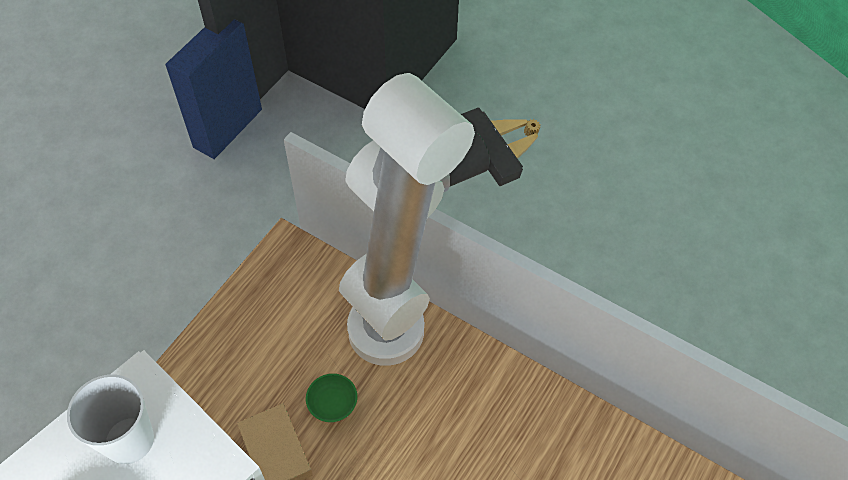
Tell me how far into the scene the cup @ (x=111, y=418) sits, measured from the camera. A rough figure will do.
around 3 feet

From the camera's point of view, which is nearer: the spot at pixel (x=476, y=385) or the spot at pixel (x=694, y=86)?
the spot at pixel (x=476, y=385)

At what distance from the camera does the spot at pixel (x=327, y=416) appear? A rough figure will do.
around 5 feet

